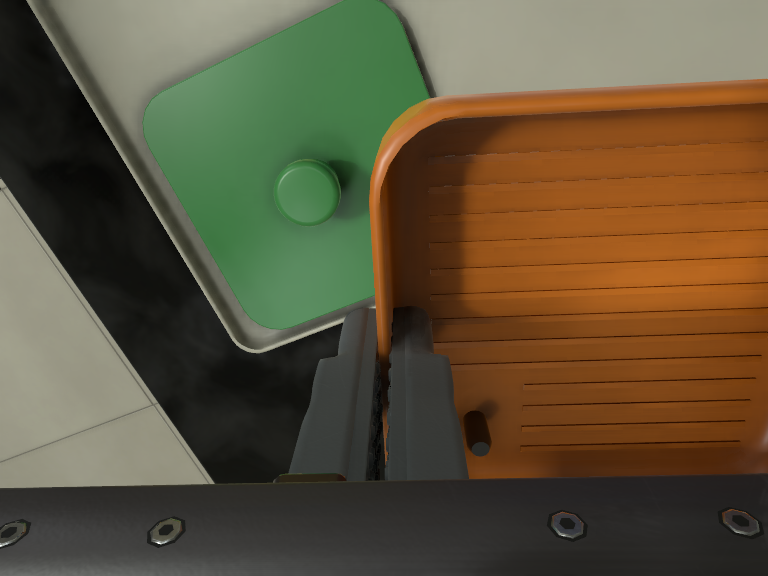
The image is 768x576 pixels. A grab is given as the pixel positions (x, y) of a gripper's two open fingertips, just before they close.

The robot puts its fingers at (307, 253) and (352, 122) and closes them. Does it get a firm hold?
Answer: Yes

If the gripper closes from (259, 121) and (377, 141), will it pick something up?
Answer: No

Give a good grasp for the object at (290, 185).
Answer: [[267, 151], [357, 217]]

